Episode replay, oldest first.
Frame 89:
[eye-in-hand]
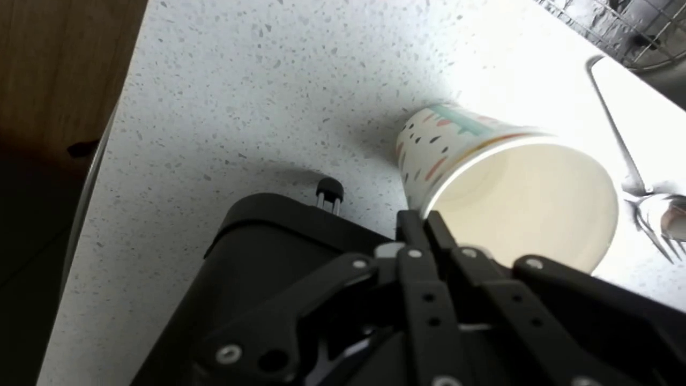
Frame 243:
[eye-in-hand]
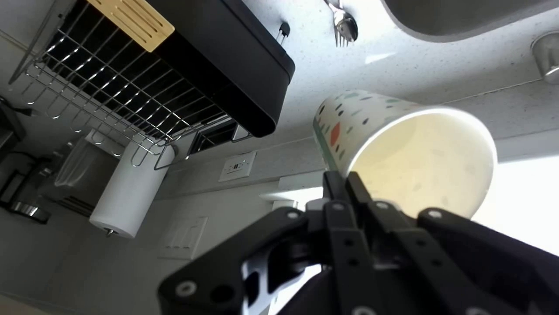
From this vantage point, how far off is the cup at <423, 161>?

212 millimetres

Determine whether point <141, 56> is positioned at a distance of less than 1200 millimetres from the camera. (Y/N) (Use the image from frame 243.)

Y

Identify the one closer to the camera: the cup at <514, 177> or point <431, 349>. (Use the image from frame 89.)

Point <431, 349>

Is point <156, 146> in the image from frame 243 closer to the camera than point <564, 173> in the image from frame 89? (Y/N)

N

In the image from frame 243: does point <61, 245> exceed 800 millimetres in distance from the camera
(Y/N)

Y

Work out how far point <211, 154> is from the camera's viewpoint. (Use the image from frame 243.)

1035 millimetres

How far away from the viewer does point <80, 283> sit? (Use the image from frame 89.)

351 millimetres

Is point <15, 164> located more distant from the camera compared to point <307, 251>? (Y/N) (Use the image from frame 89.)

Y

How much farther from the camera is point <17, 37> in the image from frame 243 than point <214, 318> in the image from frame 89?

604 millimetres

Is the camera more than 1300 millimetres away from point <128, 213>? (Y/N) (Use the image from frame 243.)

N

